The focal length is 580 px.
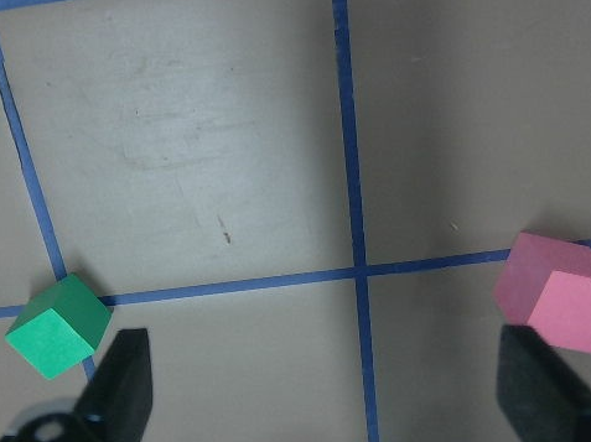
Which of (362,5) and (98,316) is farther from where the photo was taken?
(98,316)

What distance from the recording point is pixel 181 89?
404 mm

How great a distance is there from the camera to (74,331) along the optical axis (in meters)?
0.43

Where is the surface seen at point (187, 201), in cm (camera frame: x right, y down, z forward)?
(-8.2, -1.5, 44.1)

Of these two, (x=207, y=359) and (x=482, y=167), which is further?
(x=207, y=359)

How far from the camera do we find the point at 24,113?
16.01 inches

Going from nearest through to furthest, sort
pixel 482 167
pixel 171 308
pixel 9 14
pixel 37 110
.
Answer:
pixel 9 14 < pixel 37 110 < pixel 482 167 < pixel 171 308

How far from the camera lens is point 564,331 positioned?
42.7cm

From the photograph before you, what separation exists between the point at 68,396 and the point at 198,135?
274mm

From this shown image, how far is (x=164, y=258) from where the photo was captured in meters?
0.46

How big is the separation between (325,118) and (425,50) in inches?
3.28

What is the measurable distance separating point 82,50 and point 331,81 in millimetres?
173

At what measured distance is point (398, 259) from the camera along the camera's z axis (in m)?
0.47

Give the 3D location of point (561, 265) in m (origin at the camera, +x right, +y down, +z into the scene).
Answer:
(0.189, 0.032, 0.418)

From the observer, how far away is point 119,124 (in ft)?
1.35

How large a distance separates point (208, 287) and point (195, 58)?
18.5 cm

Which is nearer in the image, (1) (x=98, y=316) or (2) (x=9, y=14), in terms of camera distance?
(2) (x=9, y=14)

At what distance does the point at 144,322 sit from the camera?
487 mm

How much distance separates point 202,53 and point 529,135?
0.24 meters

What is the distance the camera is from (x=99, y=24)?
1.255ft

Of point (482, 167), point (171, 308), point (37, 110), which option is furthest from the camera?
point (171, 308)

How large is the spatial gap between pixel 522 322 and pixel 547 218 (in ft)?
0.28

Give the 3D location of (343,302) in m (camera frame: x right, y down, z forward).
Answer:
(0.040, 0.067, 0.484)
